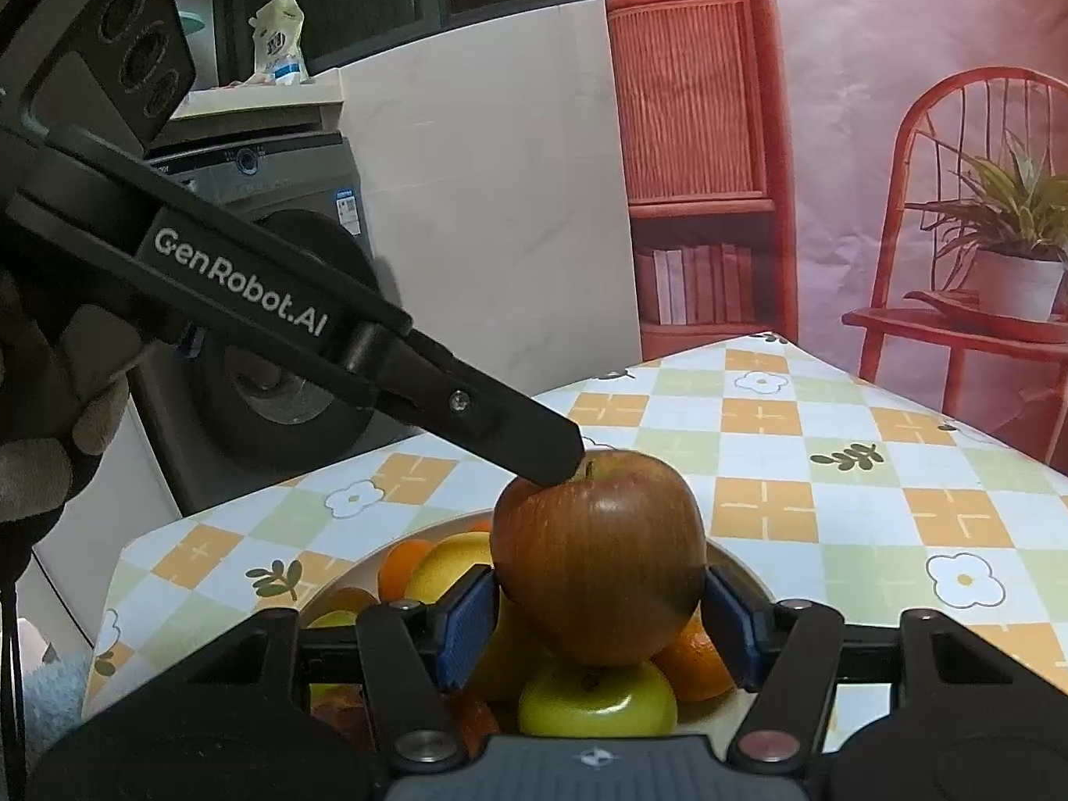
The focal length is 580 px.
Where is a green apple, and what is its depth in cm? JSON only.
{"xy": [567, 700], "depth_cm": 14.0}
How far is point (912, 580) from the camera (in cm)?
23.2
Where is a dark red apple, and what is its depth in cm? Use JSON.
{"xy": [601, 559], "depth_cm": 12.1}
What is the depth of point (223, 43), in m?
1.096
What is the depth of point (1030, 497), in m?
0.271
